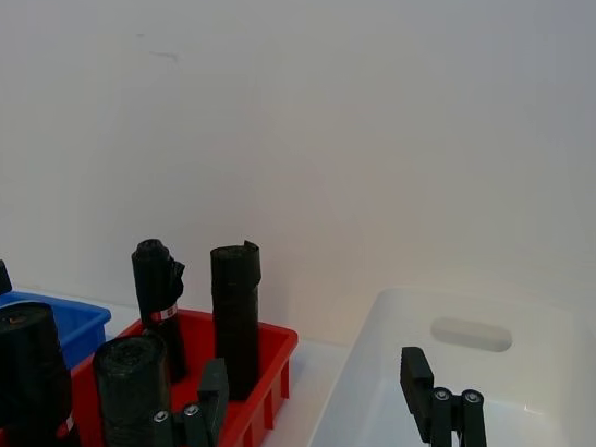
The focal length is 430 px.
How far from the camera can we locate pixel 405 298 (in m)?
0.447

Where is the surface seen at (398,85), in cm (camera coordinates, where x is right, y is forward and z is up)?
(10.2, 43.5, 14.0)

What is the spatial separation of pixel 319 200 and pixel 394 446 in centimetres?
26.5

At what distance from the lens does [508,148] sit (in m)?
0.420

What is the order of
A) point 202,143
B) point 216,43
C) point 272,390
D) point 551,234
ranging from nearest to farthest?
point 272,390 < point 551,234 < point 216,43 < point 202,143

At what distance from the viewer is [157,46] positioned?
0.504 m

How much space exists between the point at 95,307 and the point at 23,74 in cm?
33.4

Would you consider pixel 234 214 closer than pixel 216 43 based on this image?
No

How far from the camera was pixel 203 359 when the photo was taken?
484mm

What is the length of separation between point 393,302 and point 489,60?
0.836 feet

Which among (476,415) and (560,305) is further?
(560,305)

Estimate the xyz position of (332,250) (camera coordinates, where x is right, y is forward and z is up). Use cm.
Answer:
(4.2, 51.2, -3.2)

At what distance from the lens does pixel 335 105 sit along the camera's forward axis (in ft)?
1.512

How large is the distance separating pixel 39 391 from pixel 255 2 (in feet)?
1.335

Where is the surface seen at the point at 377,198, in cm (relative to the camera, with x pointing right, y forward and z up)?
(8.8, 47.6, 2.7)

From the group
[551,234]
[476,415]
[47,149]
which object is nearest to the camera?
[476,415]

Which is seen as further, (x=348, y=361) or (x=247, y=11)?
(x=247, y=11)

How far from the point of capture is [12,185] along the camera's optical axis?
0.637m

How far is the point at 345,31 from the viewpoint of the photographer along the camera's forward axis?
1.427 feet

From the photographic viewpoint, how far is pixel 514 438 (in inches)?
15.62

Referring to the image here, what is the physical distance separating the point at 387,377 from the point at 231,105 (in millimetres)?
353

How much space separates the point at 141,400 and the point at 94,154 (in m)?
0.432

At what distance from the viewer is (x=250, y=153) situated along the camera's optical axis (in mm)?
508
